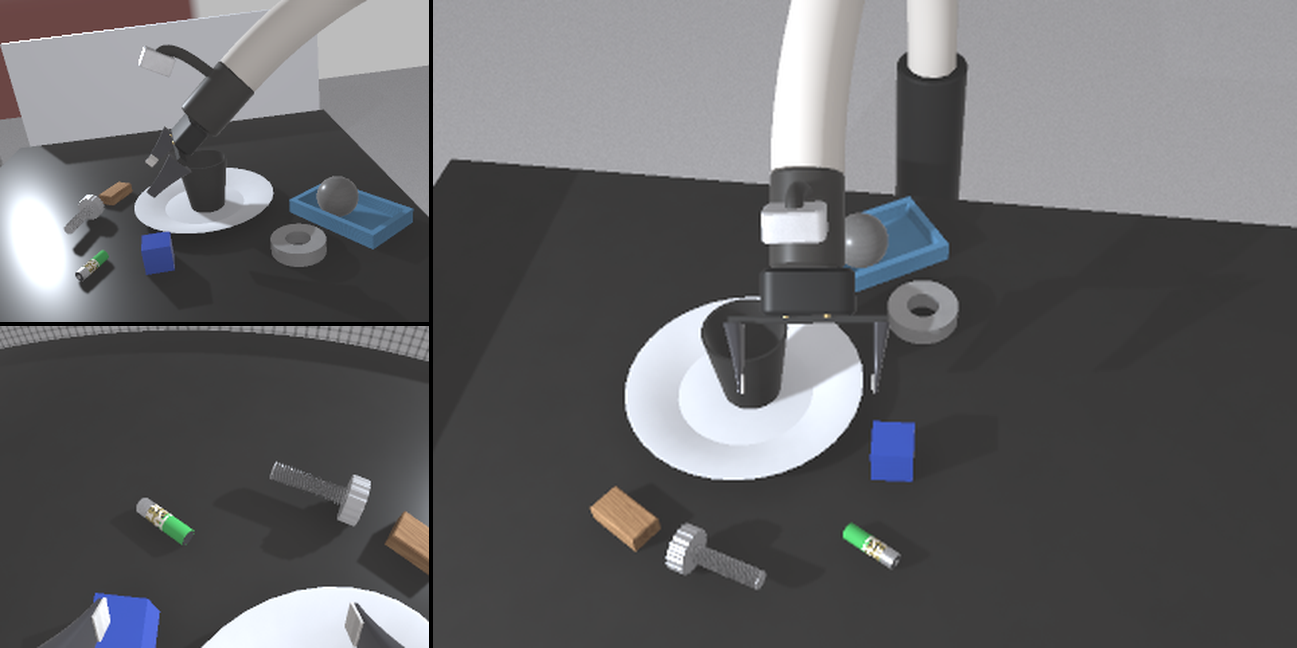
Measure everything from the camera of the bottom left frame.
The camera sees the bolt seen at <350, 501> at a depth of 9.1 inches.
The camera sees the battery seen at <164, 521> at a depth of 9.9 inches.
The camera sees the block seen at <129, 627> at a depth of 7.3 inches.
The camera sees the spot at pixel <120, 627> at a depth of 7.3 inches.
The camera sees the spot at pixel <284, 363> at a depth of 14.9 inches.
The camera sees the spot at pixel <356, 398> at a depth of 13.4 inches.
